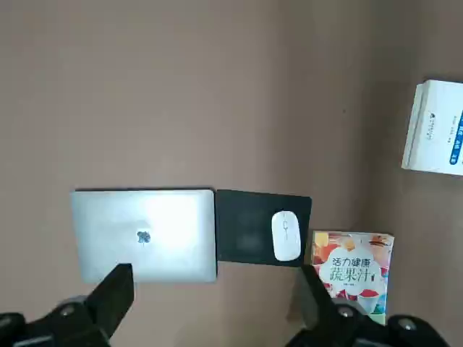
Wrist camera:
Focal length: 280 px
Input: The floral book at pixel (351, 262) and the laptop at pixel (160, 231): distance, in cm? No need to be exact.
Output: 42 cm.
